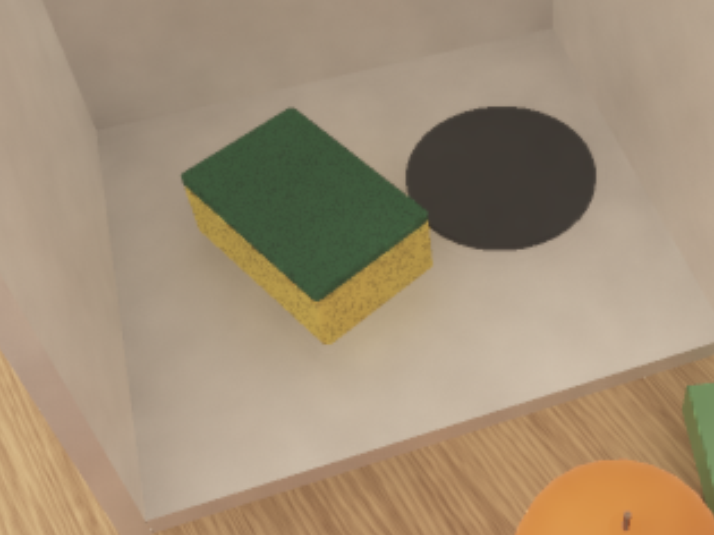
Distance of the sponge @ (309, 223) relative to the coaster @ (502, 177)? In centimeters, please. 11.0 cm
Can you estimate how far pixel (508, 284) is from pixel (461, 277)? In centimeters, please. 2.3 cm
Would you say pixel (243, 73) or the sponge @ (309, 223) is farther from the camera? Pixel (243, 73)
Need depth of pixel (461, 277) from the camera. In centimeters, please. 51.8 cm
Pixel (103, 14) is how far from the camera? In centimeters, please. 55.3 cm
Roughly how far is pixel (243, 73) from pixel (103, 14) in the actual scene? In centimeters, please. 8.0 cm
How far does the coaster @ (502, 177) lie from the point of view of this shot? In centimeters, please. 54.8 cm
